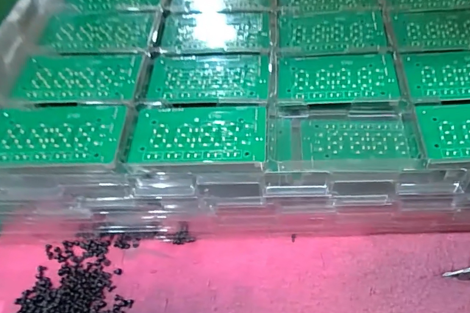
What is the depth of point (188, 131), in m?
0.30
